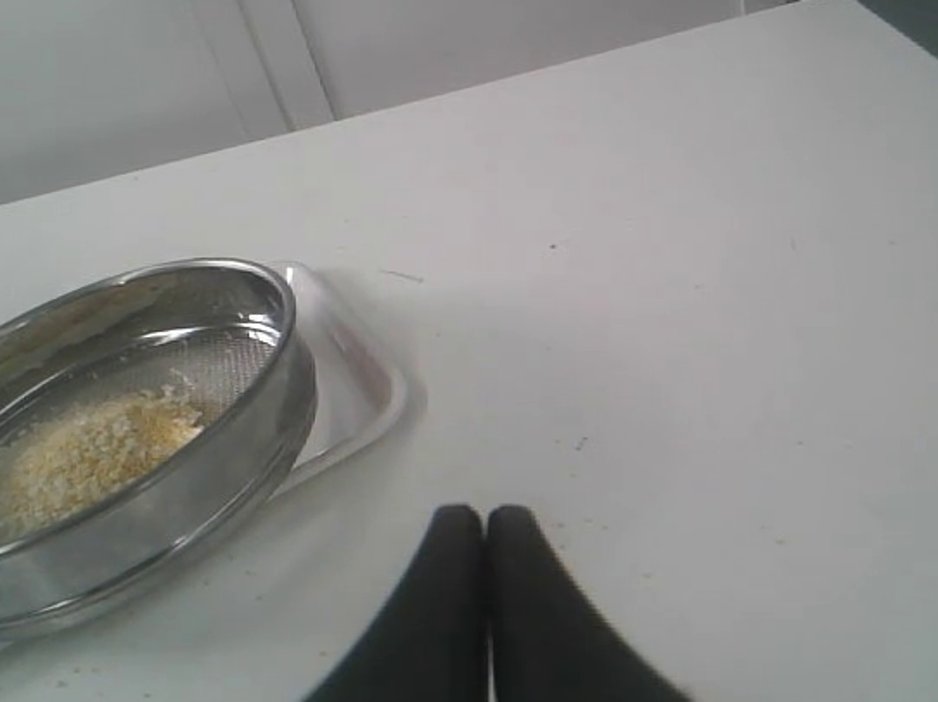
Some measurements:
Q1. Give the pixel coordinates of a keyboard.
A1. I'd need a view that shows the keyboard, and this one doesn't.

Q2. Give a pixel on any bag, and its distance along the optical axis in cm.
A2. I can't spot any bag.

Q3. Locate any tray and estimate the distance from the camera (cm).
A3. x=359, y=374, 42cm

